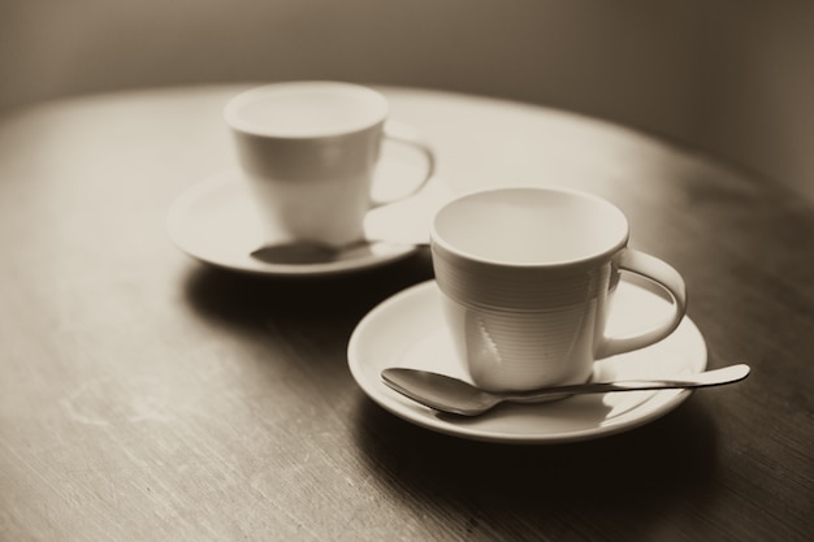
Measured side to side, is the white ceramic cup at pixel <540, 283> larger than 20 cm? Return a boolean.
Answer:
false
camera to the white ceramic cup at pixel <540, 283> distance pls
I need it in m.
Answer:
The white ceramic cup at pixel <540, 283> sits about 0.563 m away.
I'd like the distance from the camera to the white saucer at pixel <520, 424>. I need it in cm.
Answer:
Somewhere near 57.6 cm.
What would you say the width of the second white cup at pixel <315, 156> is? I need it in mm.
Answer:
The second white cup at pixel <315, 156>: about 82 mm.
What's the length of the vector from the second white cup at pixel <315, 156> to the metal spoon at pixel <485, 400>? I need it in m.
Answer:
Best guess: 0.175 m.
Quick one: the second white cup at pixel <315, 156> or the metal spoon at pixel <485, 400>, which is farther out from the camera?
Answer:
The second white cup is farther.
